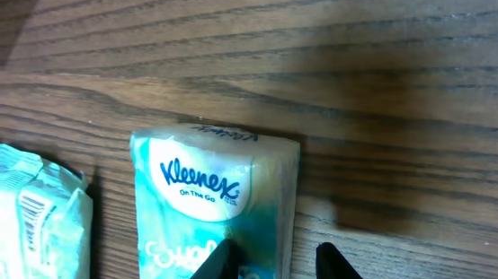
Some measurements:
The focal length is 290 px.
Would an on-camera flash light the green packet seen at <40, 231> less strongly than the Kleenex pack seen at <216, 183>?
yes

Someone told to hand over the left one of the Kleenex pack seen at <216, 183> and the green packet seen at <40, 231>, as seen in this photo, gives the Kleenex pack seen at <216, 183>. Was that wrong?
yes

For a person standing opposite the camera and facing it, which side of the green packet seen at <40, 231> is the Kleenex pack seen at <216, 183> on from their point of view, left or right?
left

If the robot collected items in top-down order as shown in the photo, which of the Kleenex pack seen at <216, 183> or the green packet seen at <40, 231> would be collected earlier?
the Kleenex pack

